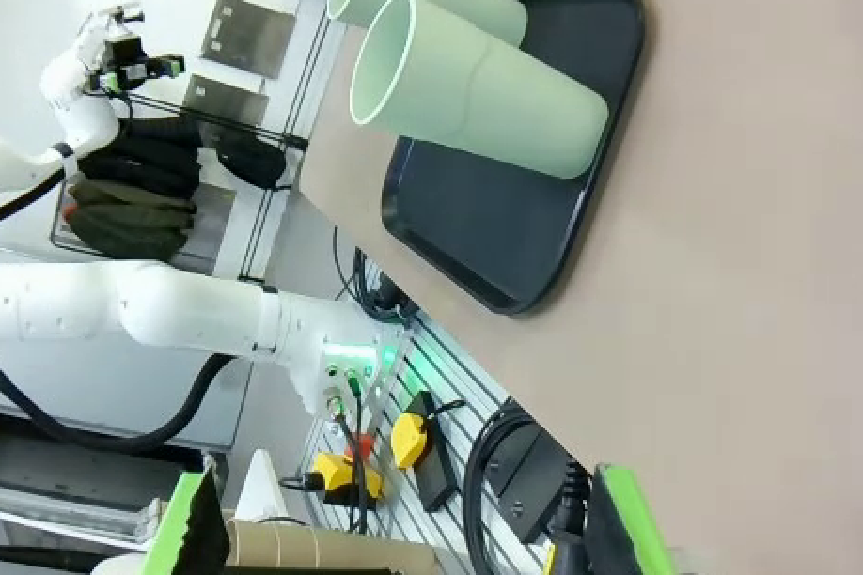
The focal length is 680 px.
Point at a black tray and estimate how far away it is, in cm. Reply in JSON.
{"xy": [491, 222], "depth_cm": 55.0}
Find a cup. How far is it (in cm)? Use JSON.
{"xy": [442, 81], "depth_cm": 37.5}
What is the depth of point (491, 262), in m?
0.54
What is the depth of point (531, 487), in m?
0.64
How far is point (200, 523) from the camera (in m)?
0.13
